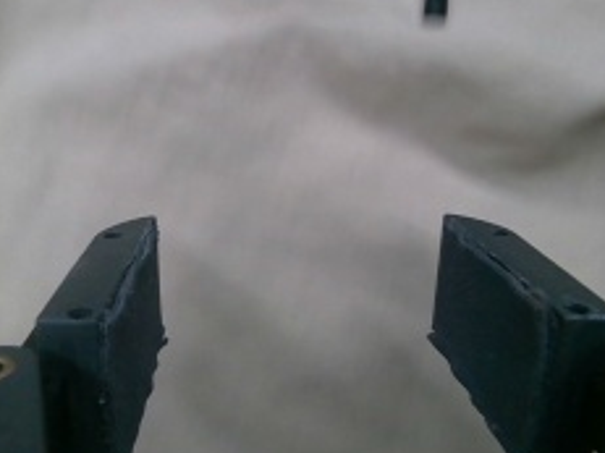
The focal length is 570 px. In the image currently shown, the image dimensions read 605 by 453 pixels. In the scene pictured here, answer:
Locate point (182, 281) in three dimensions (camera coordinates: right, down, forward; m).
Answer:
(-0.040, 0.018, 0.183)

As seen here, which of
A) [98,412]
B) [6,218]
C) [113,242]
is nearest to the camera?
[98,412]

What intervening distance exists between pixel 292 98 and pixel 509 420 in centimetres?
13.3

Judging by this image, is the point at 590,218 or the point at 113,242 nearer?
the point at 113,242

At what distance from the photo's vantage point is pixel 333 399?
18.2cm

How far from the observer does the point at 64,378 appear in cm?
6.9

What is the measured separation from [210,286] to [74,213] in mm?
51

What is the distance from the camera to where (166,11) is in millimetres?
189

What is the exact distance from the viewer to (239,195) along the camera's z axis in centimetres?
18.7

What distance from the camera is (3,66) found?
0.18 metres

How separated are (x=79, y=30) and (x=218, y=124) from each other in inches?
2.28

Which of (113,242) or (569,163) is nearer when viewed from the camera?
(113,242)

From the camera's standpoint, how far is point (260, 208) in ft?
0.61

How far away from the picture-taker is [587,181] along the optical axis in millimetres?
194

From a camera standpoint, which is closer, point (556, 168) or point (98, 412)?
point (98, 412)

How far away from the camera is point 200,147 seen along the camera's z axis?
18.7 centimetres

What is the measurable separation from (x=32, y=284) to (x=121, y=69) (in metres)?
0.08

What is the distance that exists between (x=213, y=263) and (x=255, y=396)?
45mm

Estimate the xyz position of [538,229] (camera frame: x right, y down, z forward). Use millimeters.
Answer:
(76, 1, 193)

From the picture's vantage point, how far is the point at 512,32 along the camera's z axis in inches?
7.56

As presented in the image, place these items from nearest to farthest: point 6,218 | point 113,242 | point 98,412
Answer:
1. point 98,412
2. point 113,242
3. point 6,218

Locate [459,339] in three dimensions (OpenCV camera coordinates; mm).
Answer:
(26, 19, 99)

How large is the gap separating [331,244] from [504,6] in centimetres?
9.9
